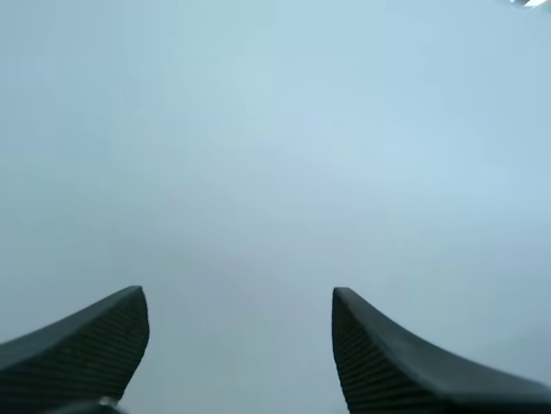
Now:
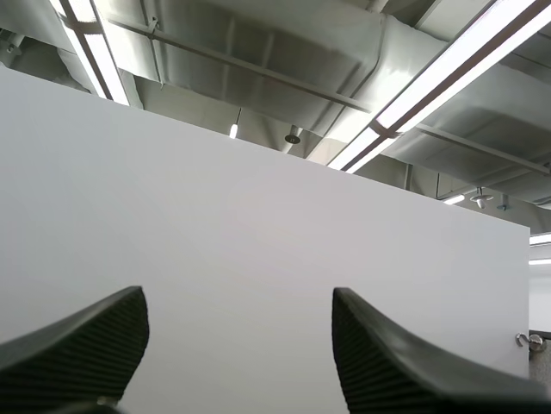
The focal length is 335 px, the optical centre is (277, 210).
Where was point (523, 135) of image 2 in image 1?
out of view
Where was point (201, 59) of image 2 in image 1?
out of view
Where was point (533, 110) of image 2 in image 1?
out of view
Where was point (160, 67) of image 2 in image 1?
out of view
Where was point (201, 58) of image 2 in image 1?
out of view
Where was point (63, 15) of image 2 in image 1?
out of view
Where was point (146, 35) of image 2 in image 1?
out of view
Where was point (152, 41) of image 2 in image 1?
out of view
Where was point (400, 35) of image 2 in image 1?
out of view
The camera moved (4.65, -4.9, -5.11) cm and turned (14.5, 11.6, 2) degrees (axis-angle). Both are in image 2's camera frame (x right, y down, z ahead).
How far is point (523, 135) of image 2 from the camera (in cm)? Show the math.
In image 1: out of view, so can't triangulate
Estimated depth: about 178.5 cm
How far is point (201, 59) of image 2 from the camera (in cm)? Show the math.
In image 1: out of view, so can't triangulate
Estimated depth: about 200.2 cm
